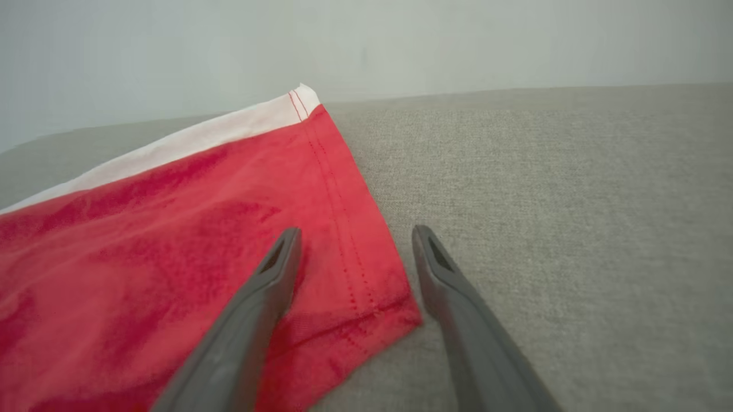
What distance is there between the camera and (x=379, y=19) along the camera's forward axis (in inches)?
12.61

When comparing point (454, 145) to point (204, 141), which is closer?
point (454, 145)

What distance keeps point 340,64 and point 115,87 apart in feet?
1.329

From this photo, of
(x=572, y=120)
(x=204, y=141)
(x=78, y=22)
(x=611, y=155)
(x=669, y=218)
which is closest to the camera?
(x=669, y=218)

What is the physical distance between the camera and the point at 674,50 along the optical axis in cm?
27.9

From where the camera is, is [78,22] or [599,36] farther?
[78,22]

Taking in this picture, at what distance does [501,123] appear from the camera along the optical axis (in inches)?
5.93

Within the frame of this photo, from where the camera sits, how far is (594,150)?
12.2 cm

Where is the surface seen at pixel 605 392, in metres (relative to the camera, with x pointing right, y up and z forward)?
(0.057, -0.040, 0.064)

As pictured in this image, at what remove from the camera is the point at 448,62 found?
33.8cm

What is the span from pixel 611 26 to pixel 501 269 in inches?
14.40

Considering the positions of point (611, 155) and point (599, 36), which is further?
point (599, 36)

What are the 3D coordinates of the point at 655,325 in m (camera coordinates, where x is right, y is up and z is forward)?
(0.077, -0.027, 0.071)

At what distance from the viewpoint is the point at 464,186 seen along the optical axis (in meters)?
0.120

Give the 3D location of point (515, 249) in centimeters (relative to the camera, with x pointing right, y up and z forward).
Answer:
(4.9, -0.7, 9.4)

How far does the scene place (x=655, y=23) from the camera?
268 millimetres

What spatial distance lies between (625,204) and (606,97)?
99mm

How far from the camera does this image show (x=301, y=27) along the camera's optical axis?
342 millimetres

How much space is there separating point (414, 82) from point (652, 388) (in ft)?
1.234

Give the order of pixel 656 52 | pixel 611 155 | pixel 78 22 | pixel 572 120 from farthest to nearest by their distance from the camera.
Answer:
pixel 78 22 > pixel 656 52 > pixel 572 120 > pixel 611 155

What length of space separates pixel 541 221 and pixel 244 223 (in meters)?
0.126

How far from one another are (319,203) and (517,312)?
0.092 metres

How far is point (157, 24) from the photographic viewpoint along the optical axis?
0.368 meters
